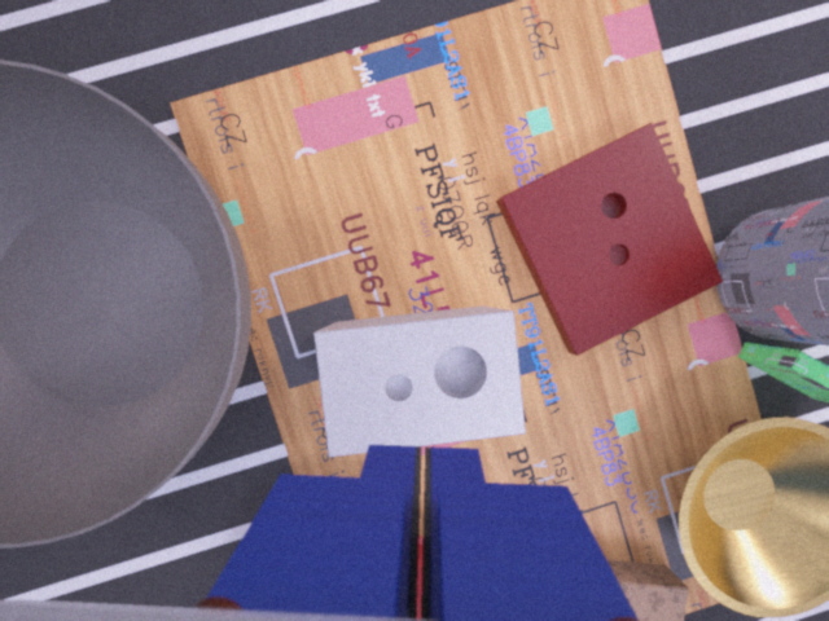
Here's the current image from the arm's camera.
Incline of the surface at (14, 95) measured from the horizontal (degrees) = 71°
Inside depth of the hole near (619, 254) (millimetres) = 4 millimetres
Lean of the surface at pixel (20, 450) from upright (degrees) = 46°
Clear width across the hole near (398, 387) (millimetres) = 11 millimetres
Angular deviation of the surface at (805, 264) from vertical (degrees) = 0°
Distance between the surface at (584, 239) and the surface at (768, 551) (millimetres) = 207 millimetres
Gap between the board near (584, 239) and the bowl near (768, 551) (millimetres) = 68 millimetres
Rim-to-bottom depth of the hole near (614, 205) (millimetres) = 7 millimetres
